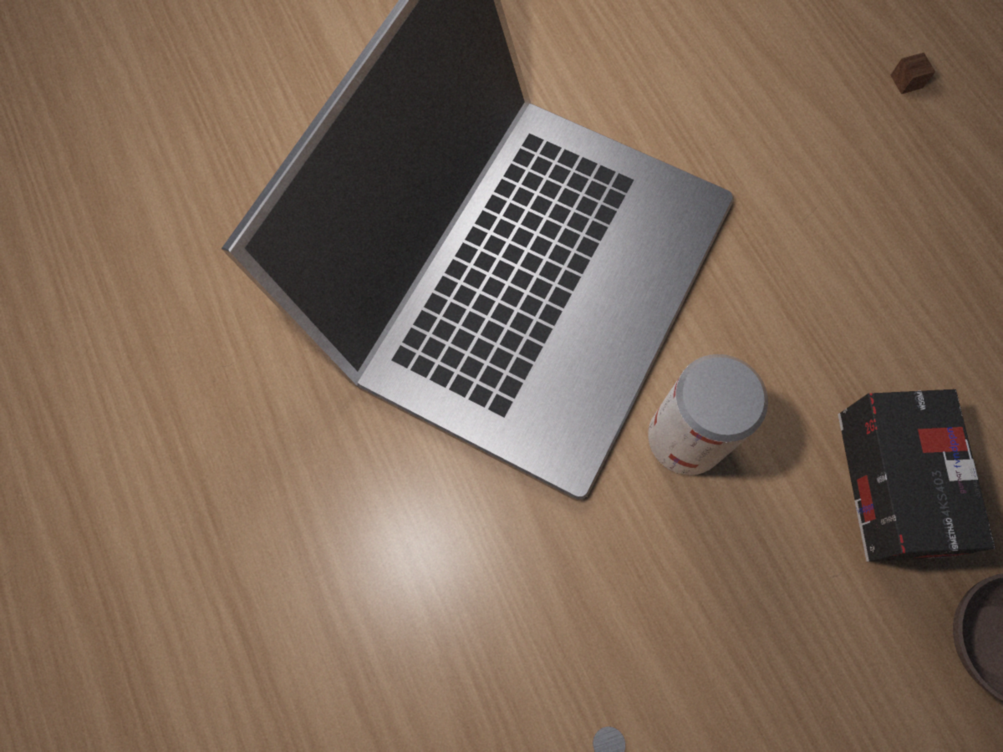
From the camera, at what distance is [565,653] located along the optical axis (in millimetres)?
631

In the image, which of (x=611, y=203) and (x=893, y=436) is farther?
(x=611, y=203)

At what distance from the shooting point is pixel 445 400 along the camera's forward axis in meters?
0.686

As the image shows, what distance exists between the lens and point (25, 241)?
0.747m

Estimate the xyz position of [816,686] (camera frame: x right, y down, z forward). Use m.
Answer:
(0.245, 0.241, 0.624)

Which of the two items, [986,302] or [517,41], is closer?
[986,302]

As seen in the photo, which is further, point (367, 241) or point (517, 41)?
point (517, 41)

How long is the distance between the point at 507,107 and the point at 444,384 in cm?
27.1

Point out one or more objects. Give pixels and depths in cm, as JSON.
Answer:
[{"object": "can", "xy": [707, 414], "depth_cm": 56.8}, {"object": "laptop", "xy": [478, 246], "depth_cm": 73.3}]

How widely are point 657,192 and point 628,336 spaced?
14.9 centimetres

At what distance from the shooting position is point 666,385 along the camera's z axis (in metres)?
0.704

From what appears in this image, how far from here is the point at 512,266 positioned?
2.382ft

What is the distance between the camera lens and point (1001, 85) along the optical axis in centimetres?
80.8

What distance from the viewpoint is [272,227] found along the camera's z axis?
1.777ft

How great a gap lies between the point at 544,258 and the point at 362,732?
0.422 metres

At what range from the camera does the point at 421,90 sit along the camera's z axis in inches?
24.83

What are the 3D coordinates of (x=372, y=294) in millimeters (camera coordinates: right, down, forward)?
(-107, -68, 665)

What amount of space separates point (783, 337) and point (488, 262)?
27.3 cm
